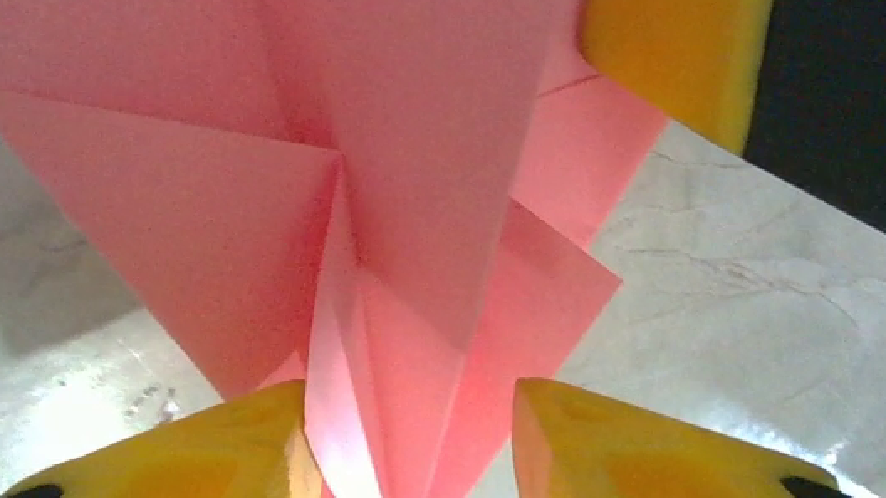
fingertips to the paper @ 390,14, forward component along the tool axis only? About 2.8 centimetres
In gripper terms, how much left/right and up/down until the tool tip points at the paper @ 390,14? 0.4 centimetres to the left, 5.0 centimetres up
